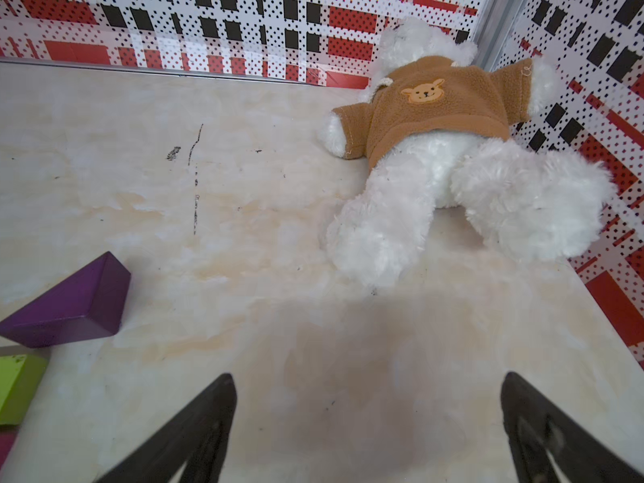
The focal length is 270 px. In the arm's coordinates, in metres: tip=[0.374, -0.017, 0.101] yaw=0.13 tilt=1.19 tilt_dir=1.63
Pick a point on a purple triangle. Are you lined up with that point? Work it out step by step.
Purple triangle: pixel (71, 304)
Where the gripper would land if lowered straight down: (337, 432)
Offset right in the image: about -0.153 m
Offset up in the image: about 0.046 m
Image right, in the arm's axes = (cos(yaw), sin(yaw)) = (cos(0.13), sin(0.13)) = (0.992, 0.130)
Image up, in the arm's axes = (-sin(yaw), cos(yaw)) = (-0.130, 0.992)
Move = offset right * image right + offset up * image up = -0.153 * (0.992, 0.130) + 0.046 * (-0.130, 0.992) = (-0.158, 0.026) m
New position = tip + move = (0.374, -0.017) + (-0.158, 0.026) = (0.216, 0.009) m
Distance to move = sqrt((-0.158)^2 + 0.026^2) = 0.160 m
Lined up (within 0.02 m)? 0.160 >= 0.02, so no
